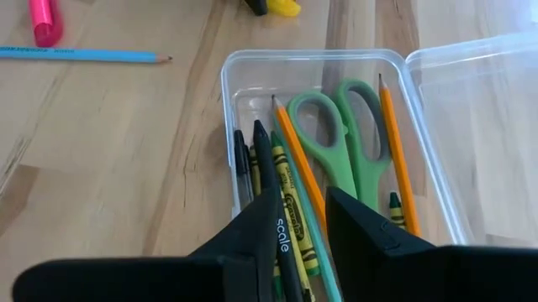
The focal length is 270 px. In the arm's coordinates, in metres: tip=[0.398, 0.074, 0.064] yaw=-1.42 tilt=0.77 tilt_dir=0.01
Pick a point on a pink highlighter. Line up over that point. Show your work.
Pink highlighter: at (47, 24)
Where the gripper would land: (275, 225)
Gap right in the image ≈ -0.159 m
Gap up in the image ≈ 0.125 m
Image right, in the arm's axes = (cos(yaw), sin(yaw)) = (cos(-1.42), sin(-1.42)) = (0.150, -0.989)
Image up, in the arm's axes = (-sin(yaw), cos(yaw)) = (0.989, 0.150)
Move = gap right × image right + gap up × image up = -0.159 × (0.150, -0.989) + 0.125 × (0.989, 0.150) = (0.100, 0.176) m
Goal = tip + move = (0.398, 0.074) + (0.100, 0.176) = (0.498, 0.250) m
Length of the move = √(0.100² + 0.176²) = 0.202 m
Lined up to begin with (within 0.02 m)? 0.202 ≥ 0.02, so no
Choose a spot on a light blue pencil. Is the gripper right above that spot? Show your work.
Light blue pencil: at (21, 53)
Where the gripper would land: (275, 225)
Gap right in the image ≈ -0.173 m
Gap up in the image ≈ 0.106 m
Image right, in the arm's axes = (cos(yaw), sin(yaw)) = (cos(-1.42), sin(-1.42)) = (0.150, -0.989)
Image up, in the arm's axes = (-sin(yaw), cos(yaw)) = (0.989, 0.150)
Move = gap right × image right + gap up × image up = -0.173 × (0.150, -0.989) + 0.106 × (0.989, 0.150) = (0.079, 0.187) m
Goal = tip + move = (0.398, 0.074) + (0.079, 0.187) = (0.477, 0.261) m
Length of the move = √(0.079² + 0.187²) = 0.203 m
Lined up (within 0.02 m)? 0.203 ≥ 0.02, so no
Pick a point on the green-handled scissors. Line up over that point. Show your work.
Green-handled scissors: at (354, 171)
Where the gripper would land: (275, 225)
Gap right in the image ≈ 0.052 m
Gap up in the image ≈ 0.036 m
Image right, in the arm's axes = (cos(yaw), sin(yaw)) = (cos(-1.42), sin(-1.42)) = (0.150, -0.989)
Image up, in the arm's axes = (-sin(yaw), cos(yaw)) = (0.989, 0.150)
Move = gap right × image right + gap up × image up = 0.052 × (0.150, -0.989) + 0.036 × (0.989, 0.150) = (0.043, -0.046) m
Goal = tip + move = (0.398, 0.074) + (0.043, -0.046) = (0.441, 0.028) m
Length of the move = √(0.043² + (-0.046)²) = 0.063 m
Lined up to begin with (within 0.02 m)? 0.063 ≥ 0.02, so no
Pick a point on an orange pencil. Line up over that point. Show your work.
Orange pencil: at (389, 116)
Where the gripper would land: (275, 225)
Gap right in the image ≈ 0.079 m
Gap up in the image ≈ 0.075 m
Image right, in the arm's axes = (cos(yaw), sin(yaw)) = (cos(-1.42), sin(-1.42)) = (0.150, -0.989)
Image up, in the arm's axes = (-sin(yaw), cos(yaw)) = (0.989, 0.150)
Move = gap right × image right + gap up × image up = 0.079 × (0.150, -0.989) + 0.075 × (0.989, 0.150) = (0.086, -0.067) m
Goal = tip + move = (0.398, 0.074) + (0.086, -0.067) = (0.484, 0.007) m
Length of the move = √(0.086² + (-0.067)²) = 0.109 m
Lined up to begin with (within 0.02 m)? 0.109 ≥ 0.02, so no
